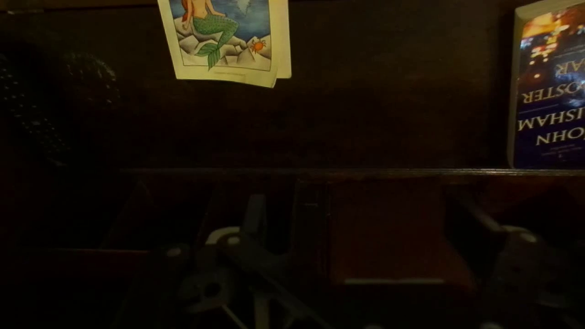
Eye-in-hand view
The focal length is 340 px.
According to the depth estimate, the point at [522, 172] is 0.433 m from the camera.
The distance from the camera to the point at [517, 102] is 0.363 m.
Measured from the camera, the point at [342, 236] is 0.416 m away.
